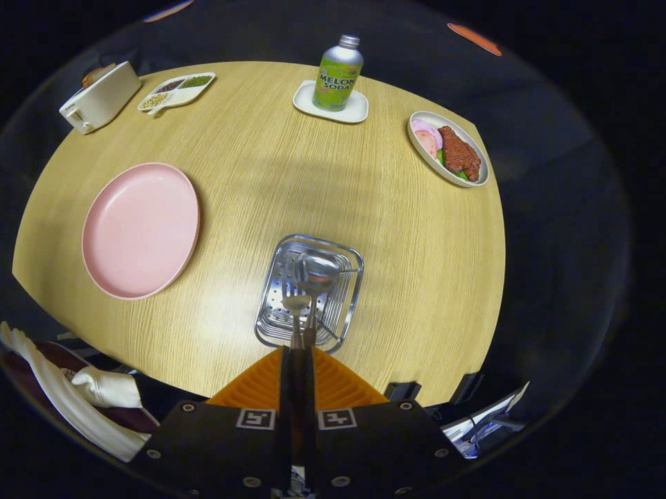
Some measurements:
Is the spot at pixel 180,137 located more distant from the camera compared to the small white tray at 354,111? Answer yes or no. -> no
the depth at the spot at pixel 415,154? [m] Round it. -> 0.36 m
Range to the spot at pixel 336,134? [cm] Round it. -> 33 cm
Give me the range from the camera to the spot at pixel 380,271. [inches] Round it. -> 11 in
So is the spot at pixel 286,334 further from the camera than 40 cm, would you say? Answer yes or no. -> no
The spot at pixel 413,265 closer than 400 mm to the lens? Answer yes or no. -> yes
